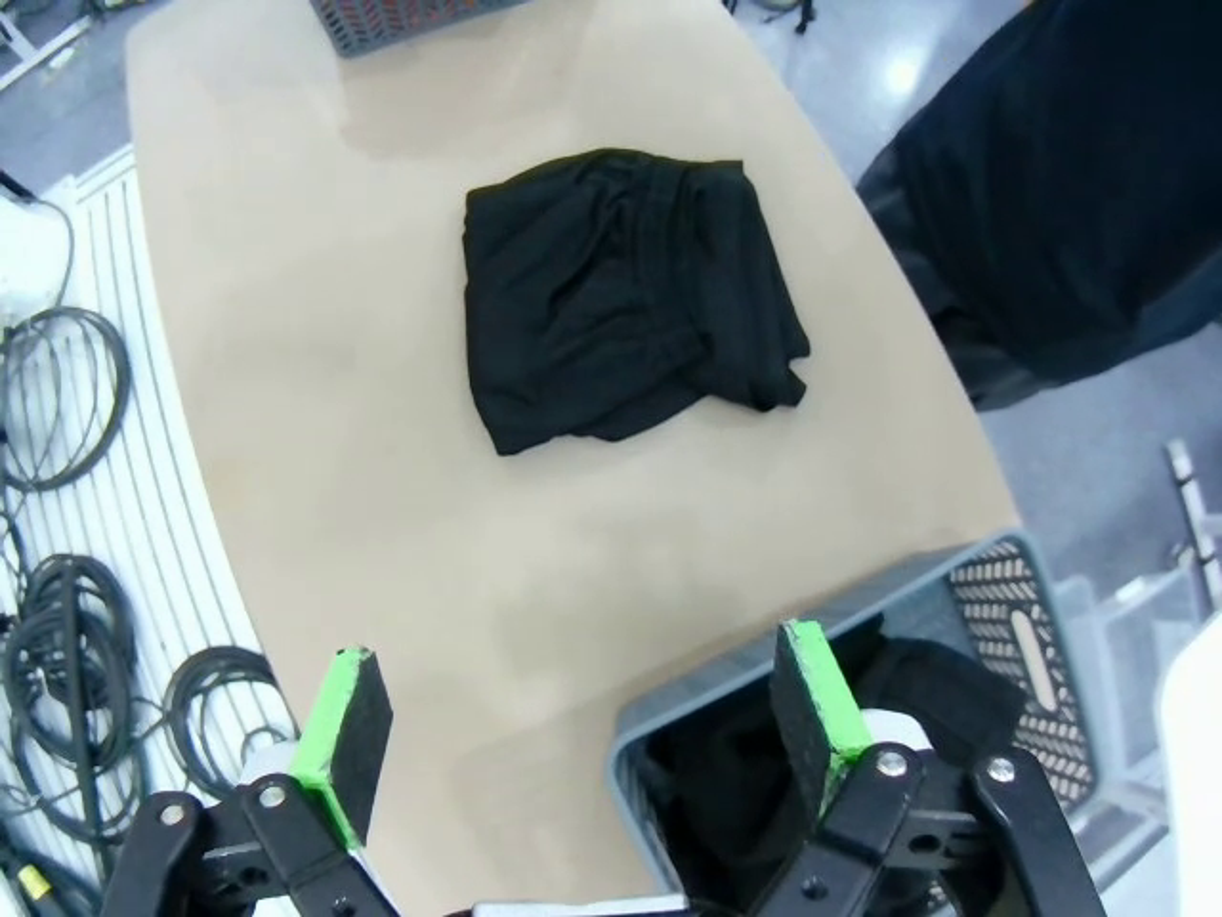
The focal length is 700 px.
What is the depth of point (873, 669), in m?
0.36
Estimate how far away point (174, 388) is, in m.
0.64
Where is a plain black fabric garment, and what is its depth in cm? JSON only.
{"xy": [631, 297], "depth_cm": 48.3}
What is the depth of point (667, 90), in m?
0.56
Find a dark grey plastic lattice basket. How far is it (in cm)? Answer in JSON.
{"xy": [358, 27], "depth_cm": 51.1}
